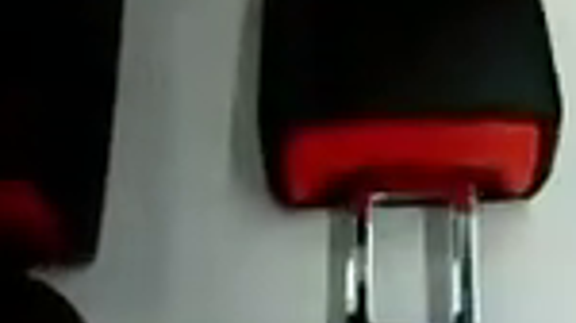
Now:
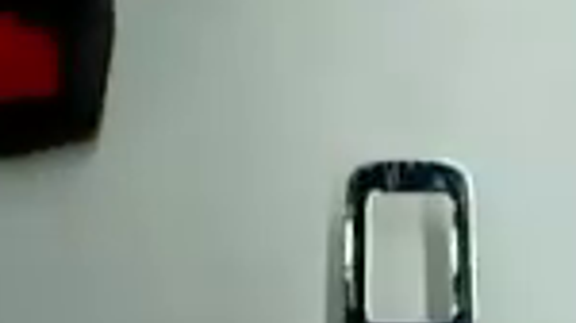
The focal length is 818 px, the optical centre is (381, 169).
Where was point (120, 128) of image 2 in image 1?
out of view
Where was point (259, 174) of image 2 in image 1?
out of view
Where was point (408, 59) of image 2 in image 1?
out of view
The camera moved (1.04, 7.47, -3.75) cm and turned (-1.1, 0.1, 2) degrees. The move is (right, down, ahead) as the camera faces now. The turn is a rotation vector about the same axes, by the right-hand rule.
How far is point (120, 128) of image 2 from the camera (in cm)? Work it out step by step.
Match in image 1: out of view, so can't triangulate
Depth by eye ≈ 16.8 cm
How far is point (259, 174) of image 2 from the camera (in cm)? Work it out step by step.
Match in image 1: out of view, so can't triangulate
Depth by eye ≈ 16.3 cm
